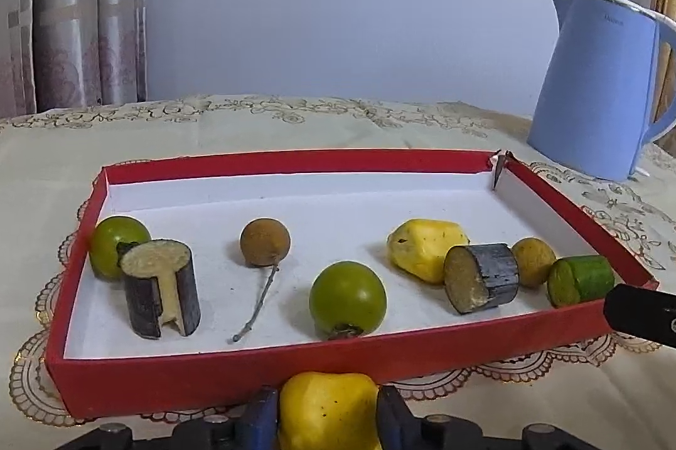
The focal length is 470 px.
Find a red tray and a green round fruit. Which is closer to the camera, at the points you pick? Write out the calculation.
Red tray: pixel (339, 197), depth: about 33.6 cm
Green round fruit: pixel (347, 293), depth: about 20.2 cm
Comparison: 20.2 < 33.6
Closer: green round fruit
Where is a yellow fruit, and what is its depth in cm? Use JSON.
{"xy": [329, 443], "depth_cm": 13.8}
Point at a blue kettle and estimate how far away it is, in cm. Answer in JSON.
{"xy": [598, 92], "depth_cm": 45.9}
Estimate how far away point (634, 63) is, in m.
0.43
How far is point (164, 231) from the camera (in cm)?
28.2
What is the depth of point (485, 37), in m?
0.97
